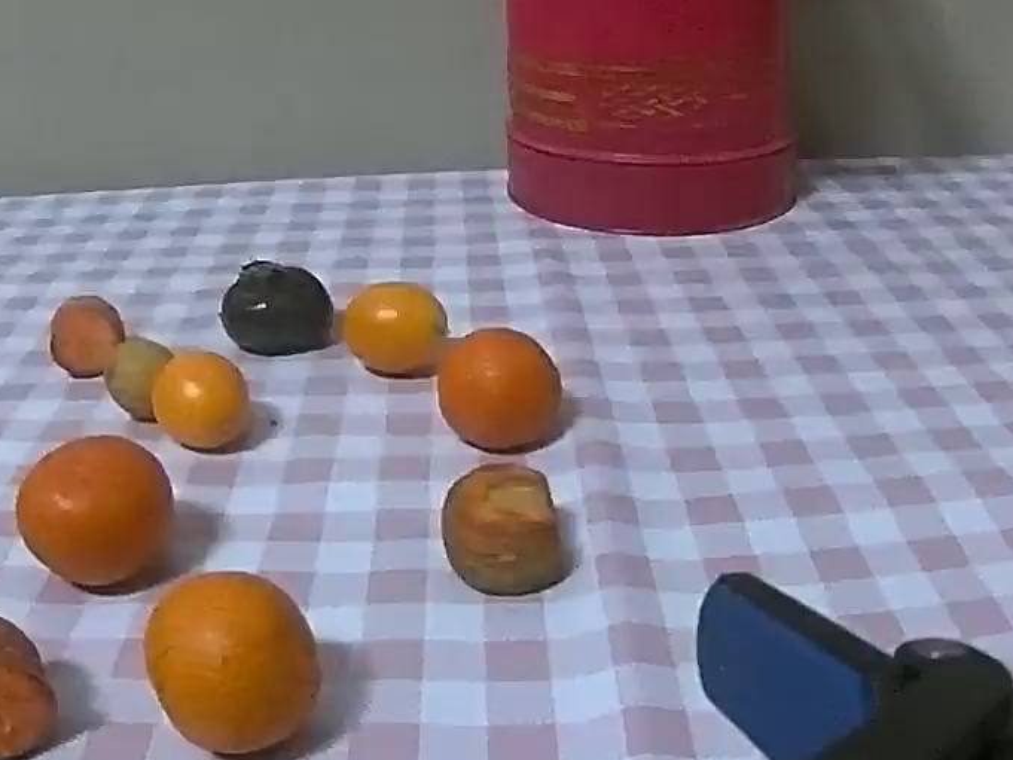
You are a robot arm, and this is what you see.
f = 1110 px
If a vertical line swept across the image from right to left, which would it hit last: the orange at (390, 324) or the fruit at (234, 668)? The fruit
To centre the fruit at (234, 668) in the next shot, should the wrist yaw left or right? Left
